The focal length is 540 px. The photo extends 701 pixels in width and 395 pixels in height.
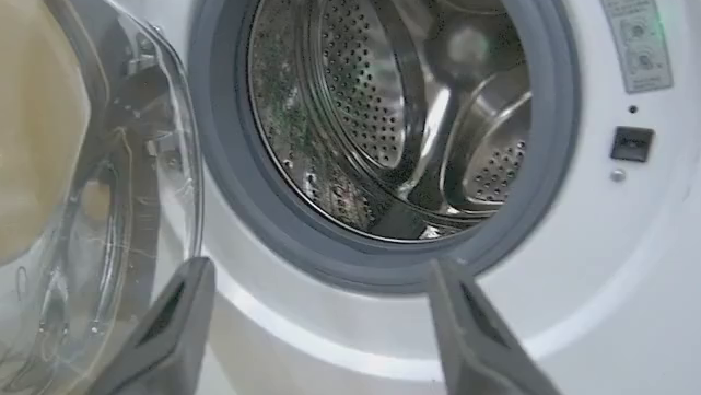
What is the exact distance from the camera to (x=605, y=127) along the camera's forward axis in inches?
14.29

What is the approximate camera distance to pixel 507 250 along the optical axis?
0.419 meters

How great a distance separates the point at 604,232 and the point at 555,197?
0.134 ft

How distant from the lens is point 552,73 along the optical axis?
360mm

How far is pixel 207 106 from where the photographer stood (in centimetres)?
50.0

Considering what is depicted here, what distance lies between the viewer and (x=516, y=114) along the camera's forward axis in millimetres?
744

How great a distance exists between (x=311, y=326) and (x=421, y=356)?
117 mm

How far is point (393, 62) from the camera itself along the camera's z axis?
799 millimetres

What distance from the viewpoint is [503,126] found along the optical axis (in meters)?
0.763

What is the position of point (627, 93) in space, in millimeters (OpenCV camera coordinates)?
(172, -64, 350)

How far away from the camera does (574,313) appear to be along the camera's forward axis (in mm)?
410

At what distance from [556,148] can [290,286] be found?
28.2 centimetres

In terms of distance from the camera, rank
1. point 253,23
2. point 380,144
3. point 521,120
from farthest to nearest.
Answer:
point 380,144 → point 521,120 → point 253,23

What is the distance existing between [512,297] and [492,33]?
1.412 ft

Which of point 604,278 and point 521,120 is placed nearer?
point 604,278

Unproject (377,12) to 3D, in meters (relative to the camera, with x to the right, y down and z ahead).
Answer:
(0.038, -0.261, 0.788)

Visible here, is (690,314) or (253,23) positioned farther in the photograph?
(253,23)

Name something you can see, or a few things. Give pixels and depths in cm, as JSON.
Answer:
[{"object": "grey gasket", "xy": [557, 72], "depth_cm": 36.0}]
